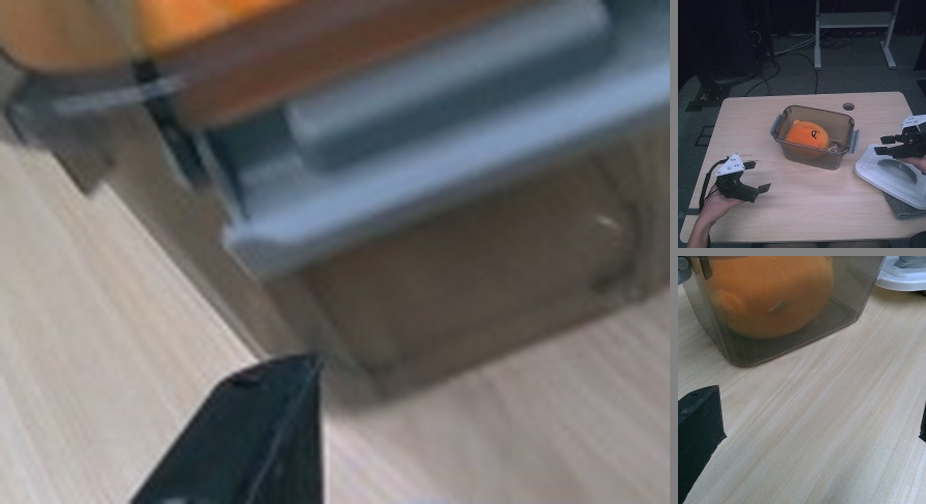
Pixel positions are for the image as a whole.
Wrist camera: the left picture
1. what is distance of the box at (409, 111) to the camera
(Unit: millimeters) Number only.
166
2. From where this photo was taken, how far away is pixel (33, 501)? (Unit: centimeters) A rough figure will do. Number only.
27
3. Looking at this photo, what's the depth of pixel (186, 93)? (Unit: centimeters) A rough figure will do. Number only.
16
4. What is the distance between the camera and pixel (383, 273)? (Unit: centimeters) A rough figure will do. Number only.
21
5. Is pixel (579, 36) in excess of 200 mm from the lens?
No.
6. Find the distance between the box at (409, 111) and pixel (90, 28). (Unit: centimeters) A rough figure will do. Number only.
11
